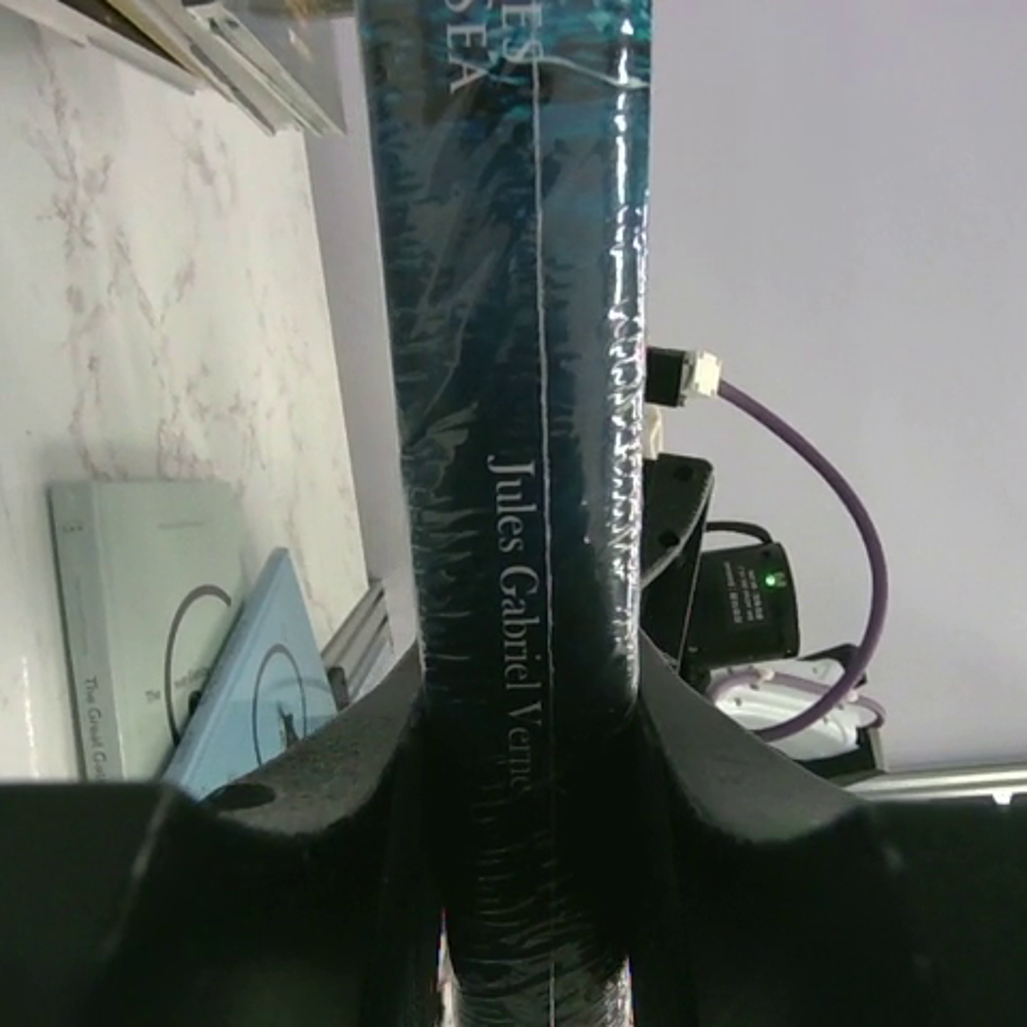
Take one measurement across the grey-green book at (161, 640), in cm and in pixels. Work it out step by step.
Physical size ≈ 12.6 cm
Edges: (143, 483), (173, 744)
Size in pixels = √((173 − 143)² + (744 − 483)²) = 263 px
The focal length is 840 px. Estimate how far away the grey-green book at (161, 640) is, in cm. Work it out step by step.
Distance from the camera = focal length × physical size ÷ size in pixels = 840 × 12.6 ÷ 263 = 40.2 cm
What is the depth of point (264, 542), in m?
0.60
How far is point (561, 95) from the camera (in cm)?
6.9
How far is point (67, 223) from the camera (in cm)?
38.7
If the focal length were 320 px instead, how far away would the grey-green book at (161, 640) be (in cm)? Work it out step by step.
Distance from the camera = focal length × physical size ÷ size in pixels = 320 × 12.6 ÷ 263 = 15.3 cm
